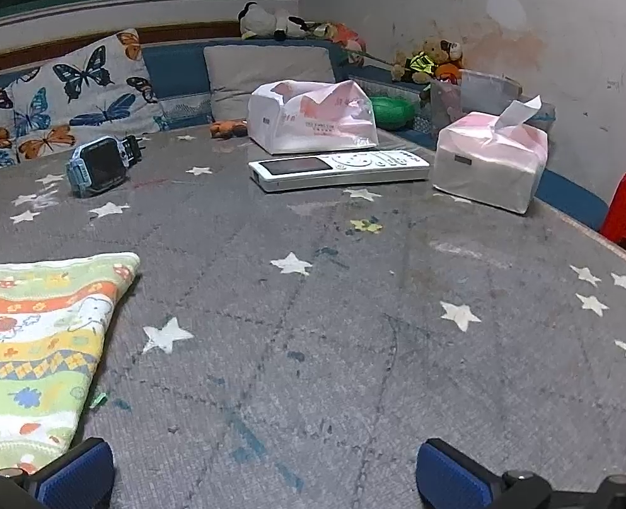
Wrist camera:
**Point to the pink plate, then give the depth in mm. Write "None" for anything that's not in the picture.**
None

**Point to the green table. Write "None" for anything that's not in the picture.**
None

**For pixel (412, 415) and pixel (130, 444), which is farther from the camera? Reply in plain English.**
Pixel (412, 415) is further.

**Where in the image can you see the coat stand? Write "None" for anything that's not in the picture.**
None

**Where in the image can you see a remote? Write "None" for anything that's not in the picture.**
(338, 169)

